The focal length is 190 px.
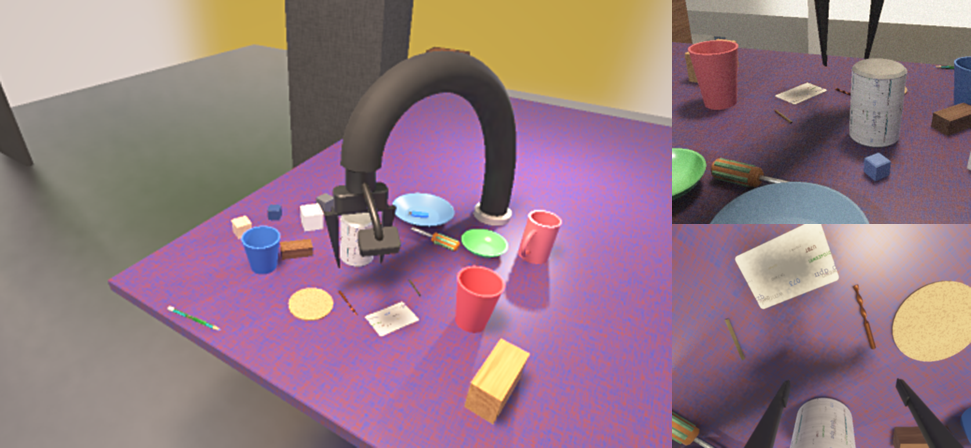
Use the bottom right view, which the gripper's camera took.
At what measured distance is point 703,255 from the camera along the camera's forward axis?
17.7cm

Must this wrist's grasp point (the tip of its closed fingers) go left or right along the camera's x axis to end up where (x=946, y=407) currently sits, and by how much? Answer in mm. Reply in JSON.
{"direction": "right", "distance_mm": 144}

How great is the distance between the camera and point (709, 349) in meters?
0.220

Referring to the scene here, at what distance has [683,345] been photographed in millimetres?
220

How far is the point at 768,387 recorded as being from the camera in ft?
0.786

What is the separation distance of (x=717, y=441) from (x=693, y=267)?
0.258m

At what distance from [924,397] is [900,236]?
189mm

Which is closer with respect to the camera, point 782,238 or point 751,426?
point 782,238

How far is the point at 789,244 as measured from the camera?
168mm

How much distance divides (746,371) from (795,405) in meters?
0.078

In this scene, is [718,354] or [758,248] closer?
[758,248]

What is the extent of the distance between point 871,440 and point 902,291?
0.707ft

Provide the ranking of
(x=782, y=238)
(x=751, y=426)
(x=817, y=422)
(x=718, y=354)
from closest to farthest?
(x=782, y=238)
(x=817, y=422)
(x=718, y=354)
(x=751, y=426)

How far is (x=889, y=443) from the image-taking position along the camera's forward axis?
0.891 ft

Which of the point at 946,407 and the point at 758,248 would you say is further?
the point at 946,407

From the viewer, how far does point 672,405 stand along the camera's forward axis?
26.2 centimetres

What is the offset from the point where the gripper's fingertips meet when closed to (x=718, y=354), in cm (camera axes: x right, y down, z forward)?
(-14.0, -1.2, 8.6)

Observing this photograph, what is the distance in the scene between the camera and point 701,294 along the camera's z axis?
193mm

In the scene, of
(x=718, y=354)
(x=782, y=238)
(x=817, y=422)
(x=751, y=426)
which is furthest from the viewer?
(x=751, y=426)

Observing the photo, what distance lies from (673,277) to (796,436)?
208 millimetres

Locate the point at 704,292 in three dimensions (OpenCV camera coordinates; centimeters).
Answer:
(-12.1, -4.5, 19.2)

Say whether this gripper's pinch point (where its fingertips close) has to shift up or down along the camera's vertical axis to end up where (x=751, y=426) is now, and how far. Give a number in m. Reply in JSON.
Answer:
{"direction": "down", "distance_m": 0.097}

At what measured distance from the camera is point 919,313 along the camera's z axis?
0.606 ft

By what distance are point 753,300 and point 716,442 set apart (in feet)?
0.801

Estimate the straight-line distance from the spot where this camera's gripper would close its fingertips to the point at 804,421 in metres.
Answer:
0.104

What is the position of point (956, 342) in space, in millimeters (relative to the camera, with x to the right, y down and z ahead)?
(141, 6, 195)

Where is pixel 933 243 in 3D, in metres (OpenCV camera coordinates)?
(0.098, -0.081, 0.162)
